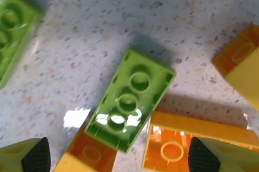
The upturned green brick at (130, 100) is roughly 3 centimeters across.
